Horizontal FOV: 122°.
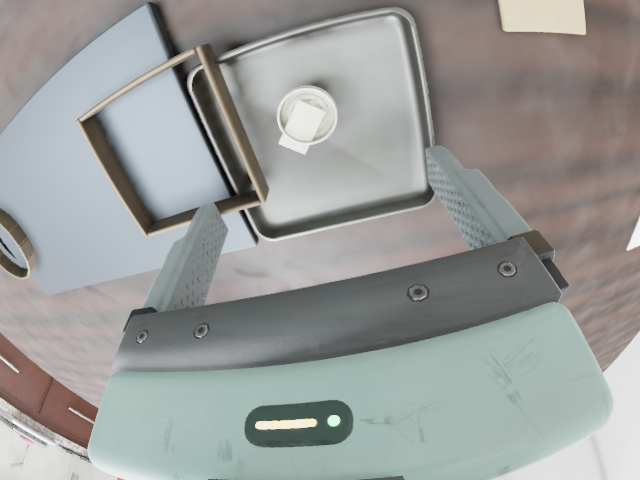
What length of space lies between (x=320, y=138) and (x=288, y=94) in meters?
0.026

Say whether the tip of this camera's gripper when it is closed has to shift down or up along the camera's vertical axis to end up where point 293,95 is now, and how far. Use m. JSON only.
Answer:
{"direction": "up", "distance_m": 0.040}

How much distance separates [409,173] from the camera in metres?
0.165

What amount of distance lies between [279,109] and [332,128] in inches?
1.01

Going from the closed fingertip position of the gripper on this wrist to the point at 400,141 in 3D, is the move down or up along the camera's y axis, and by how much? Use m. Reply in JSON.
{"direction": "up", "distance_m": 0.028}

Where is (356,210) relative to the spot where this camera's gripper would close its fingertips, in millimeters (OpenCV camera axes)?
(22, 8, 27)

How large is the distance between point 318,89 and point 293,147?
31 millimetres

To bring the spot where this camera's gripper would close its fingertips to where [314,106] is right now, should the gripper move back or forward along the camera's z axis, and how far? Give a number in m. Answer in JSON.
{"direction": "back", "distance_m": 0.023}

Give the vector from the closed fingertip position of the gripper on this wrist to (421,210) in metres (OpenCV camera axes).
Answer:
(0.065, 0.007, 0.033)

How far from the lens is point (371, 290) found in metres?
0.063

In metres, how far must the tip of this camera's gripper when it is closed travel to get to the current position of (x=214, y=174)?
0.061

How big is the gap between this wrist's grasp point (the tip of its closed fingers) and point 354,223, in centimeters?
4.8

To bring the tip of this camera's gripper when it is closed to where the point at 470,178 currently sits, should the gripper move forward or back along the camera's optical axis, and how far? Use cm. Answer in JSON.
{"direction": "back", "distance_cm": 4.5}

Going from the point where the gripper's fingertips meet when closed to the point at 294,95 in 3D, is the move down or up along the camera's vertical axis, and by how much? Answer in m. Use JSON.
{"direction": "up", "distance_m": 0.040}

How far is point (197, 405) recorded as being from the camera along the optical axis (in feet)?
0.164

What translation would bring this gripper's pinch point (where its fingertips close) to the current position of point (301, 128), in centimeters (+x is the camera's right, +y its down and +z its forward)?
(-0.9, -2.7, -1.7)

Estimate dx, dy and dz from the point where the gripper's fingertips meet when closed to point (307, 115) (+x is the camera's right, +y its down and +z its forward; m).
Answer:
(-0.006, -0.032, -0.021)

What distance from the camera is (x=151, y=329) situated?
71mm

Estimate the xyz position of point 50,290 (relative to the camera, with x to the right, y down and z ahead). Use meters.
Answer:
(-0.293, 0.055, 0.233)

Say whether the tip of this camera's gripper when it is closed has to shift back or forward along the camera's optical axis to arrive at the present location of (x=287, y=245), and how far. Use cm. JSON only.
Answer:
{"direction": "forward", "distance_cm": 5.1}
